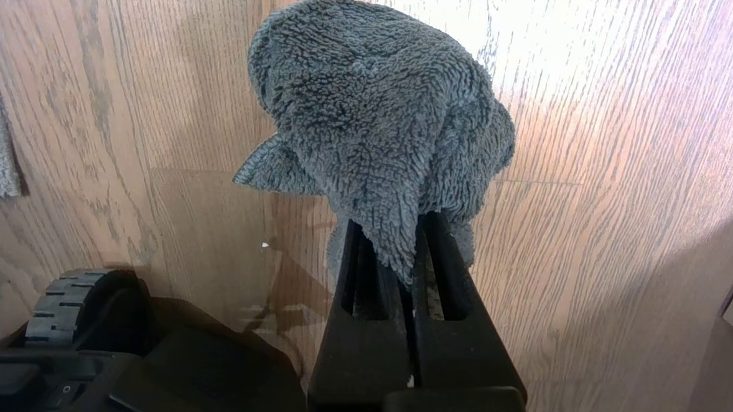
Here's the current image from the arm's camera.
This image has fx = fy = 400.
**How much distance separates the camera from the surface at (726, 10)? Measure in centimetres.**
40.0 centimetres

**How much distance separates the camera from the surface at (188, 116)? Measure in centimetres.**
43.8 centimetres

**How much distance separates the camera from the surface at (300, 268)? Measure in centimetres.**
51.6 centimetres

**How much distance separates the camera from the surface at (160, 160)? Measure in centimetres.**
45.8 centimetres

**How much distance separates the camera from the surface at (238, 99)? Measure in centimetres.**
43.1 centimetres

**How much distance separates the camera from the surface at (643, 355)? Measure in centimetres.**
56.6 centimetres

